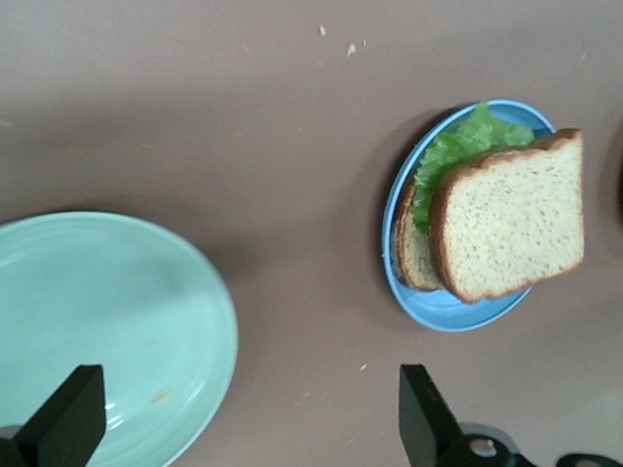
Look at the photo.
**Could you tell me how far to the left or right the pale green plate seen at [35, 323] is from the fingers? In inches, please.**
left by 5.5

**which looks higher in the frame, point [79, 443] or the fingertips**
the fingertips

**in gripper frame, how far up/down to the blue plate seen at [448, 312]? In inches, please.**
down by 2.8

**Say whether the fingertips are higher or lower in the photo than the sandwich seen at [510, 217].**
lower

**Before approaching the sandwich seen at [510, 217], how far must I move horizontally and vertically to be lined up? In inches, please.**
right by 7.0, up by 0.8

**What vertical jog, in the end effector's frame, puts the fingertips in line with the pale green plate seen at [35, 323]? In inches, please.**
down by 1.2

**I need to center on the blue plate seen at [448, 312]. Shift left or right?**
right

